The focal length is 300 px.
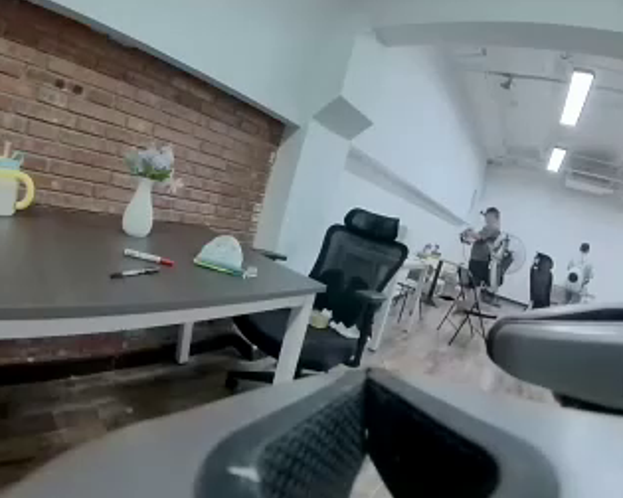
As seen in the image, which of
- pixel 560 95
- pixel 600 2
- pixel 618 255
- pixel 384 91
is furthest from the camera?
pixel 618 255

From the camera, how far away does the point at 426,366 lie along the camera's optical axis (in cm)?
221.2

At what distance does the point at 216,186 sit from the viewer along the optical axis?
59.55 inches

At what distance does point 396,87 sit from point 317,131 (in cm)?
110.1

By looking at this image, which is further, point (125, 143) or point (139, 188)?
point (125, 143)

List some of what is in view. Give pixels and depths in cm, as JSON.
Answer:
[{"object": "pouch", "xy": [218, 253], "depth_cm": 96.0}]

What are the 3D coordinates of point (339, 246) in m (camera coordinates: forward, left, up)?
(1.768, -0.162, 0.017)

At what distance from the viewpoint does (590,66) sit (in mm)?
1847

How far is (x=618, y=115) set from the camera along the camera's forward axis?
2.26 m

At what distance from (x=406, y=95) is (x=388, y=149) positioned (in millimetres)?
558

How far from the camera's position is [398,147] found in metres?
2.50

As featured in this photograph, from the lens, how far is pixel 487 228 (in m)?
3.91

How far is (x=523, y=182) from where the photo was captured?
4617 millimetres

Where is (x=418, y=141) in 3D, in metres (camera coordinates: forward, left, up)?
(2.780, -1.066, 1.100)

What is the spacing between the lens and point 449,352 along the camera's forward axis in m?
2.57

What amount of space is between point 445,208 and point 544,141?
83.66 inches

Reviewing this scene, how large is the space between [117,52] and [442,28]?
60.96 inches

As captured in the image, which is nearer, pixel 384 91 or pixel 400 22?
pixel 400 22
